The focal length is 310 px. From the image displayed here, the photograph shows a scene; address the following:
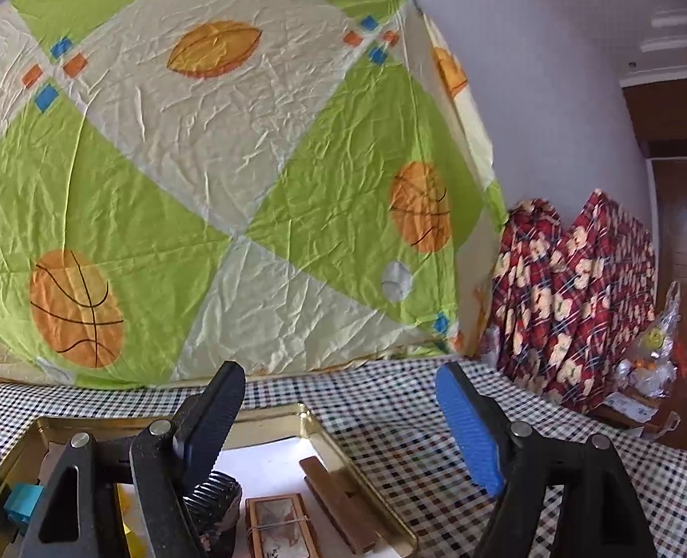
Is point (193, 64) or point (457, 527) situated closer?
point (457, 527)

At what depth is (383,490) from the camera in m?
0.211

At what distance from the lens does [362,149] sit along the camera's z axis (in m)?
0.448

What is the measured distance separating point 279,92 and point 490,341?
0.631 metres

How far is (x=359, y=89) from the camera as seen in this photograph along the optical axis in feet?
1.436

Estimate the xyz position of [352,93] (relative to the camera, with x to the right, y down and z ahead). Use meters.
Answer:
(0.015, -0.302, 0.433)

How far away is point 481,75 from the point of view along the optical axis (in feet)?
1.863

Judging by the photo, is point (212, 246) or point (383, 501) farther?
point (212, 246)

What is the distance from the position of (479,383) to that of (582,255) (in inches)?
17.14

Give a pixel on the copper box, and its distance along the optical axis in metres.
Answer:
[284, 538], 0.134 metres

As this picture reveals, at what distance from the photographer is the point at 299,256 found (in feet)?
1.364

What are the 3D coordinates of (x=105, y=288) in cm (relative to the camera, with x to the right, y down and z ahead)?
(-29.9, 1.1, 29.8)

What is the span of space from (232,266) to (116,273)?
0.156 meters

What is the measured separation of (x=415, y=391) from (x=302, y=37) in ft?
1.891

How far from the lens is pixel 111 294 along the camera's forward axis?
11.94 inches

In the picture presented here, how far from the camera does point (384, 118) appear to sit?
18.22 inches

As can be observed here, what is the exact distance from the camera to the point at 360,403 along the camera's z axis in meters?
0.361

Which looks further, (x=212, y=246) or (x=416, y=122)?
(x=416, y=122)
